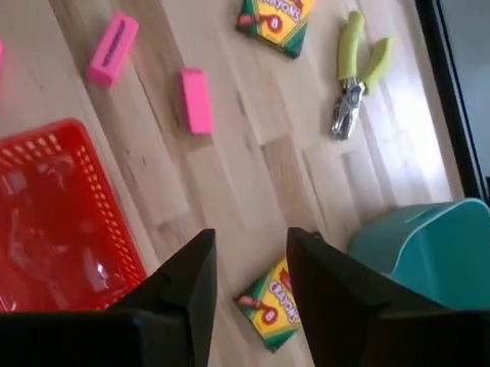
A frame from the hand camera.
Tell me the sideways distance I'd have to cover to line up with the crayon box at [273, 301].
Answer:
3.7 cm right
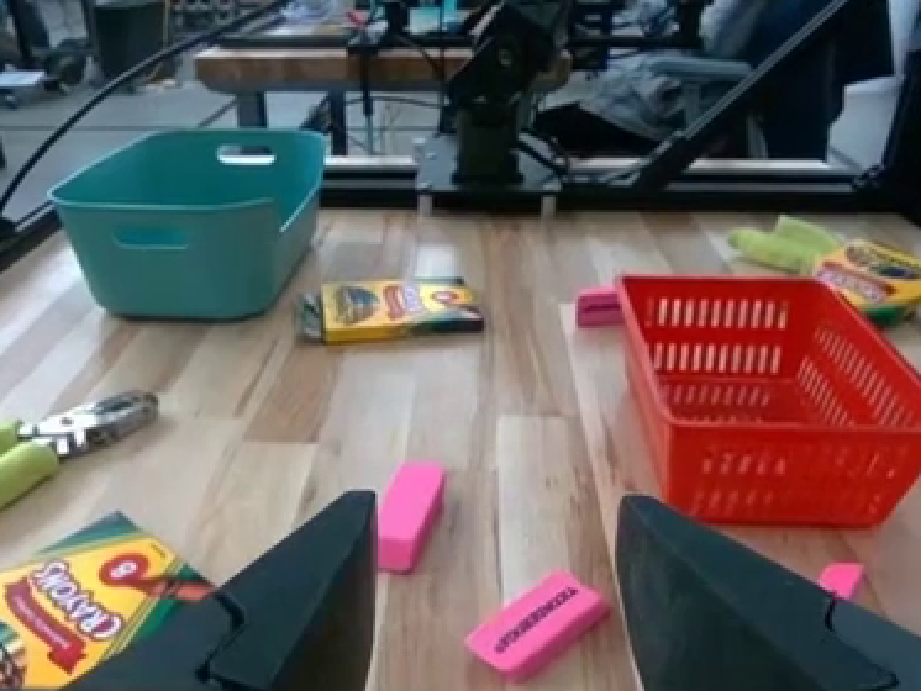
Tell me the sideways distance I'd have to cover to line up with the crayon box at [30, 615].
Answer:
15.4 cm left
